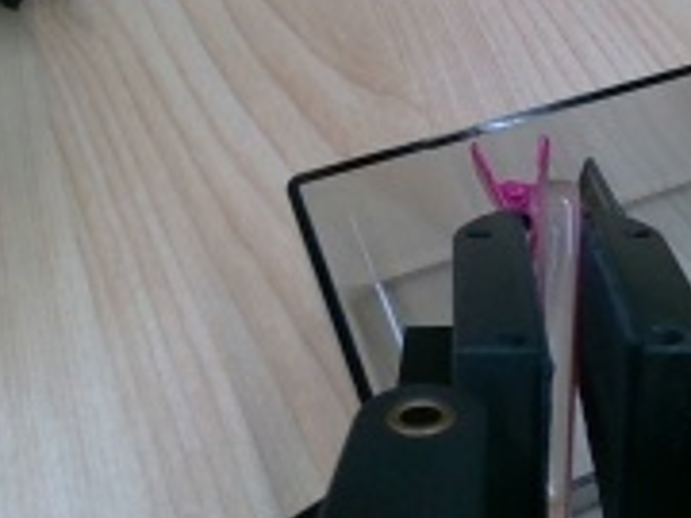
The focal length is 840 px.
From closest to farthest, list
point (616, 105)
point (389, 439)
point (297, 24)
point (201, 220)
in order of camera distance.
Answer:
point (389, 439)
point (616, 105)
point (201, 220)
point (297, 24)

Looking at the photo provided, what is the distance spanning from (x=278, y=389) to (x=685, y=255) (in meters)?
0.097

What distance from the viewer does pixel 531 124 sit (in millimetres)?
151

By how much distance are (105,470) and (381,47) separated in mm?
122

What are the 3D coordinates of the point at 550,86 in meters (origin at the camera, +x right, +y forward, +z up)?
(0.054, 0.213, 0.046)

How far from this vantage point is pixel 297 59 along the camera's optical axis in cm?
22.2

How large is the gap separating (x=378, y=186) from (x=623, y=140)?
0.055 meters

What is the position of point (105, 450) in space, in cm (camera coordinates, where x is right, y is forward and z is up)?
(-4.6, 17.6, -3.8)

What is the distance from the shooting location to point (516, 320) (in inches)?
3.07

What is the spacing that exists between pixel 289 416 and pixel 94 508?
0.040 metres

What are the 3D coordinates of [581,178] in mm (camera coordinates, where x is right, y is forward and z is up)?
(51, 173, 17)

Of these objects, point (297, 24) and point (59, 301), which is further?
point (297, 24)

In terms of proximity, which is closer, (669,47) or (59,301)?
(59,301)

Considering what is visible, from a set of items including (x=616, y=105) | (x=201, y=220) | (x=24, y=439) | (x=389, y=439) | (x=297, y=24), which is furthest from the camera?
(x=297, y=24)

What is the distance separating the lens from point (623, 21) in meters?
0.222

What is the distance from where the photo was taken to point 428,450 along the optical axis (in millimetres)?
65

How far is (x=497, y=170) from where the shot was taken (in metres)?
0.161

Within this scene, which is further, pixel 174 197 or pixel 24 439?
pixel 174 197

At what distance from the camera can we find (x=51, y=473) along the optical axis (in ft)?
0.572

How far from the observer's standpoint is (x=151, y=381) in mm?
182

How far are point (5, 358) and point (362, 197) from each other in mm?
85

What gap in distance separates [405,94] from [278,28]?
0.133 ft

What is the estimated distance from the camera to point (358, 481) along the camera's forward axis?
0.206 ft
